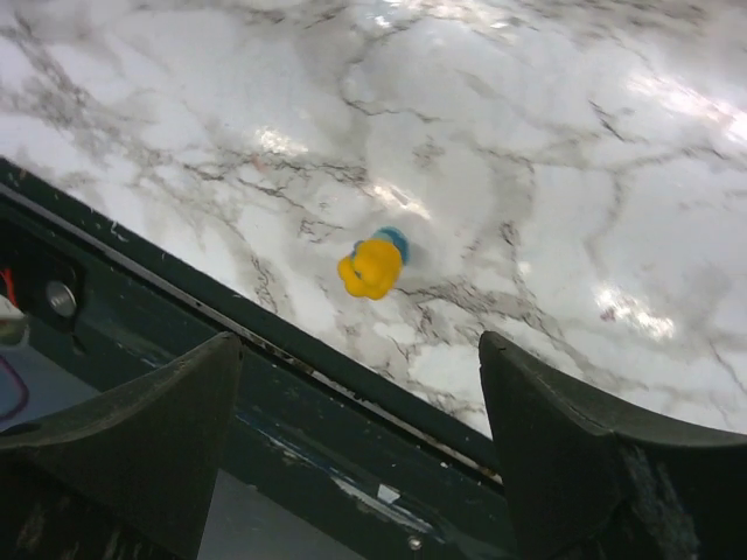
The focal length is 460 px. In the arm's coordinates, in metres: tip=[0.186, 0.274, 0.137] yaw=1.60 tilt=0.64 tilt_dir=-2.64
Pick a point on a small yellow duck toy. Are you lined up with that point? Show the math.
Small yellow duck toy: pixel (369, 271)
Spot straight below the gripper: (436, 251)
Gap right in the image ≈ -0.023 m
Gap up in the image ≈ 0.000 m
Image right, in the arm's axes = (cos(yaw), sin(yaw)) = (cos(1.60), sin(1.60)) = (-0.029, 1.000)
Image up, in the arm's axes = (-sin(yaw), cos(yaw)) = (-1.000, -0.029)
Move = gap right × image right + gap up × image up = -0.023 × (-0.029, 1.000) + 0.000 × (-1.000, -0.029) = (0.001, -0.023) m
Target = tip + move = (0.186, 0.274) + (0.001, -0.023) = (0.187, 0.251) m
Length of the move = √(0.001² + (-0.023)²) = 0.023 m
Lined up (within 0.02 m)? 0.023 ≥ 0.02, so no
